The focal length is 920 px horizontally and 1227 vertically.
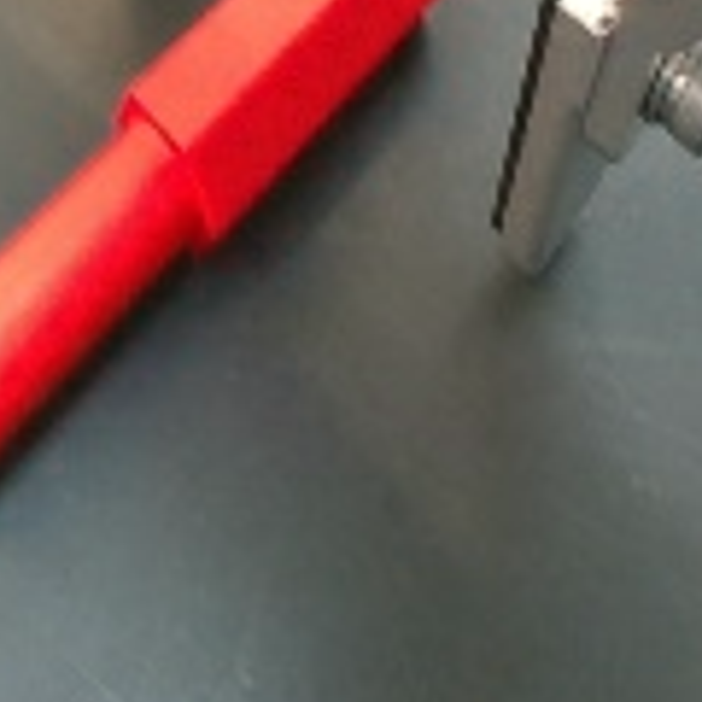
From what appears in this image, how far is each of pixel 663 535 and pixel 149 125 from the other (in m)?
0.080

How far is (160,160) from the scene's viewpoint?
0.121 m

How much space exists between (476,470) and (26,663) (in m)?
0.061

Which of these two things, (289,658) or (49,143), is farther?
(49,143)

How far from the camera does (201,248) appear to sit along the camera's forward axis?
137 mm

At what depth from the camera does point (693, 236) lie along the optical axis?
0.475ft

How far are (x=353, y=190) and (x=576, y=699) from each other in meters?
0.062

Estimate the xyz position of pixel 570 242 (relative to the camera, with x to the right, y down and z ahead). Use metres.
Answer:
(0.034, -0.013, 0.143)

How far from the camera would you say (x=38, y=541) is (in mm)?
120

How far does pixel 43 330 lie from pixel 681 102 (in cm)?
8.2

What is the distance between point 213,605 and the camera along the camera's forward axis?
0.119 meters

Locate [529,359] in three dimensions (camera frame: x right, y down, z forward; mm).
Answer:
(26, 1, 135)

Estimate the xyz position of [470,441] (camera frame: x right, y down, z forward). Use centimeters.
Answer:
(1.6, 0.9, 13.0)

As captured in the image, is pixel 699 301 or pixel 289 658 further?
pixel 699 301

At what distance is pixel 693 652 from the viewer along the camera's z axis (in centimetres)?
12.2

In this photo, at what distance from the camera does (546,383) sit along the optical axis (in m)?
0.134

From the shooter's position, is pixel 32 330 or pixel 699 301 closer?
pixel 32 330

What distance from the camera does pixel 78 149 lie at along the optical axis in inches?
5.59

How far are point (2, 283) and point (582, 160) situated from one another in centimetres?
7.9

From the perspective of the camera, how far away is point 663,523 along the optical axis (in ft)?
0.419
